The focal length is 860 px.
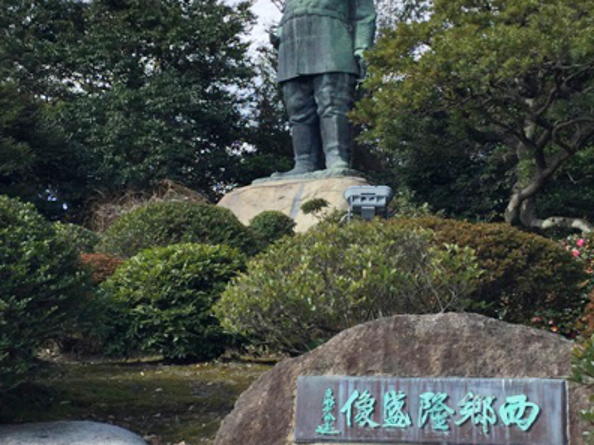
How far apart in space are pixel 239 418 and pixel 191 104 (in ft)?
45.8

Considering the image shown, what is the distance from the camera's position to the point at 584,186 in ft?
45.1

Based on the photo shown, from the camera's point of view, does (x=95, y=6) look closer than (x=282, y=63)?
No

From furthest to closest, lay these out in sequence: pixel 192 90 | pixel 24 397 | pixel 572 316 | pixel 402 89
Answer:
pixel 192 90 → pixel 402 89 → pixel 572 316 → pixel 24 397

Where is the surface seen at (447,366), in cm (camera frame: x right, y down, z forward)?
(66, 63, 377)

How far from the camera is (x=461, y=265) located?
5368mm

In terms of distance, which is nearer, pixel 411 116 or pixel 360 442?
pixel 360 442

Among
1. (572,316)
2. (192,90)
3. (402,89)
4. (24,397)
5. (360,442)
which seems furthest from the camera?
(192,90)

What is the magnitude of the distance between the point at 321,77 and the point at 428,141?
8.47 ft

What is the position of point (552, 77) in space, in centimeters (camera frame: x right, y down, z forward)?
(348, -198, 1157)

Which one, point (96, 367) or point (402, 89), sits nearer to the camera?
point (96, 367)

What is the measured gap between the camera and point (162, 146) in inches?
659

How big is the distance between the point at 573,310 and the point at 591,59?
5361 millimetres

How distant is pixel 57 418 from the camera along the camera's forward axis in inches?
201

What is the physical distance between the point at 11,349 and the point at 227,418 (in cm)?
107

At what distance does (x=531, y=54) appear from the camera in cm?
1096

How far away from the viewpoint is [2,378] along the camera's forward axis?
13.4ft

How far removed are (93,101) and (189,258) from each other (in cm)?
1098

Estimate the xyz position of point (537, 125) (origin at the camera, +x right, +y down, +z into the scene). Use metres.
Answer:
(3.46, -1.40, 12.23)

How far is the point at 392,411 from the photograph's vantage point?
376 cm

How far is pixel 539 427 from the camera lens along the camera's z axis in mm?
3584

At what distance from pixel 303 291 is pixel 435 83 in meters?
7.21

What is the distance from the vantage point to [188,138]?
17.8m
